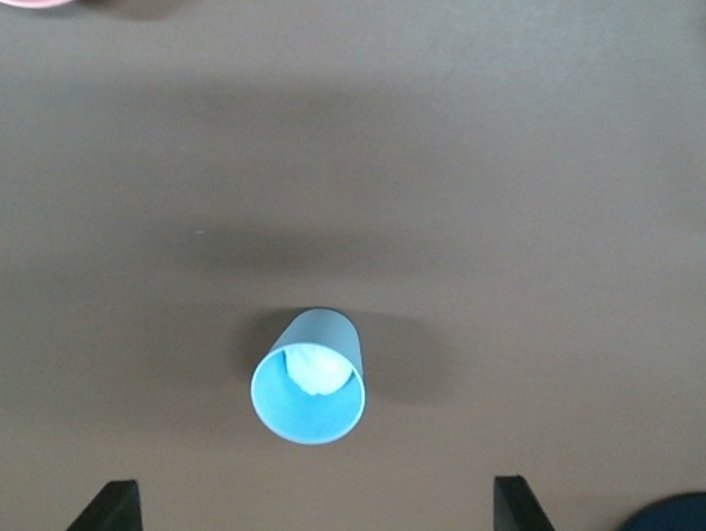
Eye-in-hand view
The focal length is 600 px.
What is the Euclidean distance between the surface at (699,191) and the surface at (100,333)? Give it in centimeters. roughly 46.3 centimetres
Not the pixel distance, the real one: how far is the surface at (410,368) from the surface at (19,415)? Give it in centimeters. I get 34.6 centimetres.
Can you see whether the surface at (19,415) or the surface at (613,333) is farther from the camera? The surface at (19,415) is further.
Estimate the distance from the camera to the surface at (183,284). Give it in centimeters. Approximately 46.7 centimetres.
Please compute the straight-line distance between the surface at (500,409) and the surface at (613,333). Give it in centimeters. Just about 10.6 centimetres.
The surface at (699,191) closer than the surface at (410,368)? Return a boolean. true
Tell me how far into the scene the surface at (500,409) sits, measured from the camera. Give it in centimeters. I'd estimate 47.9 centimetres.
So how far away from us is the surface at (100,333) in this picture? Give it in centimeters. Around 48.9 centimetres.
